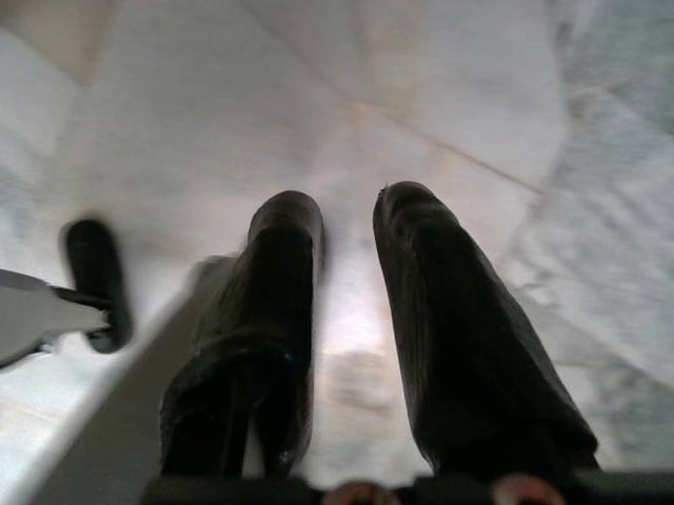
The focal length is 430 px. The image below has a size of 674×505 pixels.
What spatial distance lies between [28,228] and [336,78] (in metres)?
0.499

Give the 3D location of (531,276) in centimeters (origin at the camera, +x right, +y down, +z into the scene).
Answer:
(30.4, 4.7, 65.5)

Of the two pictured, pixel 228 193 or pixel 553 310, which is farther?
pixel 553 310

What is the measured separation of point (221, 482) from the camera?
6.8 centimetres

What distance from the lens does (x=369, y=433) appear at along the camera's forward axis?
2.234ft

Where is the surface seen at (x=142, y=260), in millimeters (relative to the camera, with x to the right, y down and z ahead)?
(-283, 21, 618)

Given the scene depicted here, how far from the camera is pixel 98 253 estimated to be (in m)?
0.592

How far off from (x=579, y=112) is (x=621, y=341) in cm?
37.2

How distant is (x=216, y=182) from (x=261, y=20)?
0.762 feet

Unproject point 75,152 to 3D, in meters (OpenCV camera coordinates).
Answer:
(-0.372, -0.134, 0.602)

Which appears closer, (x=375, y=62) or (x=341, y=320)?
(x=375, y=62)

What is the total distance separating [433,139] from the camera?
60.6cm

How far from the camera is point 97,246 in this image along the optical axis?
592 mm

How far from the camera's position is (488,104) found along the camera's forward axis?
60.1 cm

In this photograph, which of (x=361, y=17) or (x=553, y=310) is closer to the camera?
(x=361, y=17)

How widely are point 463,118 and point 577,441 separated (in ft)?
1.894

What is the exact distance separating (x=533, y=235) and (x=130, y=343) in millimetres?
637

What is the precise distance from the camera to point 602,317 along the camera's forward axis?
0.670 metres

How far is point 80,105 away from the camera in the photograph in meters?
0.595

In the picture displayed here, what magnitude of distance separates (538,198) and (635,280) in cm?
20.9

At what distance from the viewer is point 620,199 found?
0.628 meters
